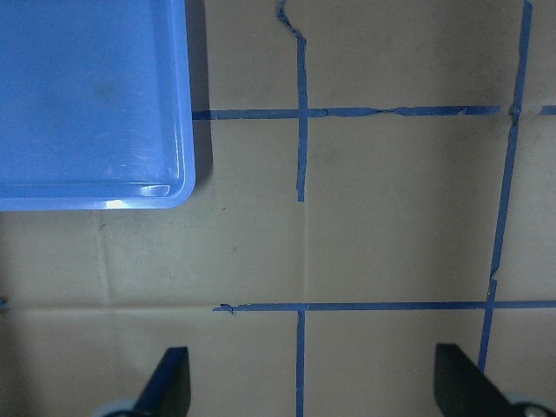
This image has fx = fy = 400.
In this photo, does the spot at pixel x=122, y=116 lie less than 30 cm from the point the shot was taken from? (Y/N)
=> N
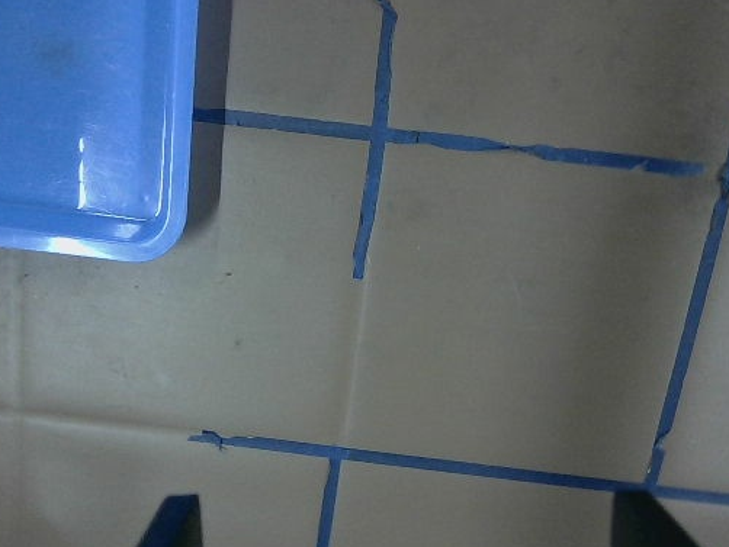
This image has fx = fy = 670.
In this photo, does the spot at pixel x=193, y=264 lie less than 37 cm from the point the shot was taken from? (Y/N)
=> N
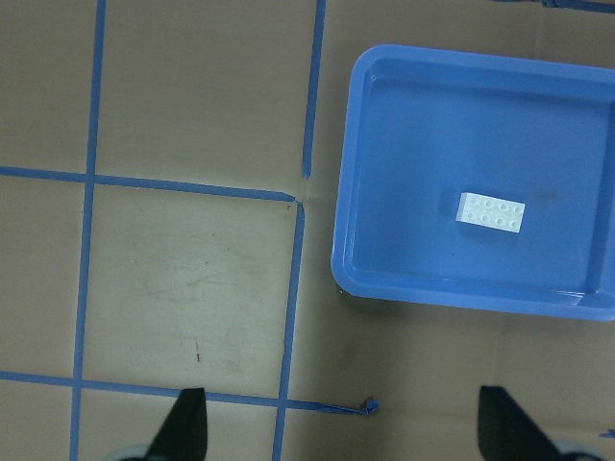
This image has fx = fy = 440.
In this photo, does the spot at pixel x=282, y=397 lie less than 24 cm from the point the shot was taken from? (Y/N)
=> N
